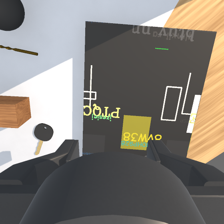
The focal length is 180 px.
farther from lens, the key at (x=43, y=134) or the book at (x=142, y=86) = key
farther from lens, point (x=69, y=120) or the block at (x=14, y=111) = point (x=69, y=120)
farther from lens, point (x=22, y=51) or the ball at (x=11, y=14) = point (x=22, y=51)
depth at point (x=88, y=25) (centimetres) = 20.5
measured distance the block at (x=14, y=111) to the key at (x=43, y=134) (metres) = 0.061
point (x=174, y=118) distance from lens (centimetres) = 24.0
